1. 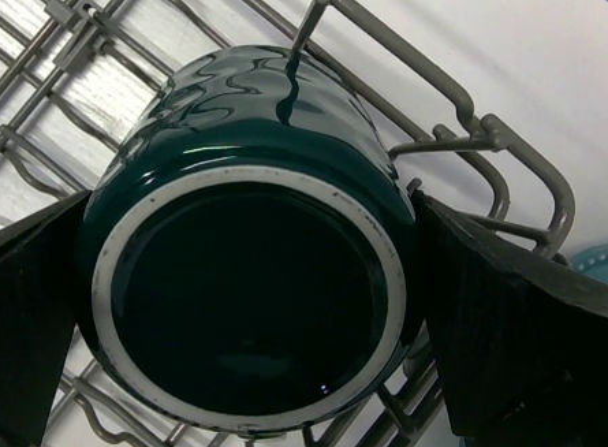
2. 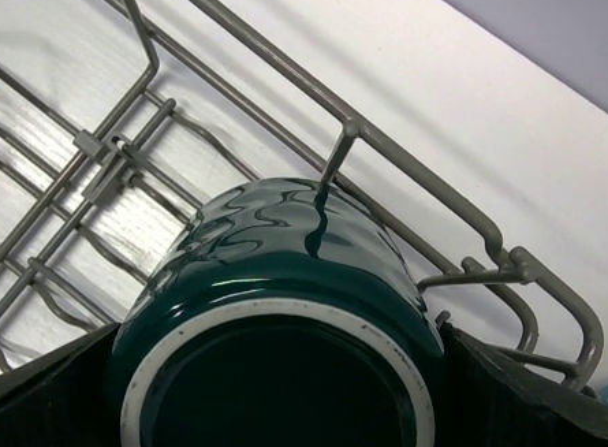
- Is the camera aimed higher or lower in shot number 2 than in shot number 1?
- Higher.
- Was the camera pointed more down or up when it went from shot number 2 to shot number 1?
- Down.
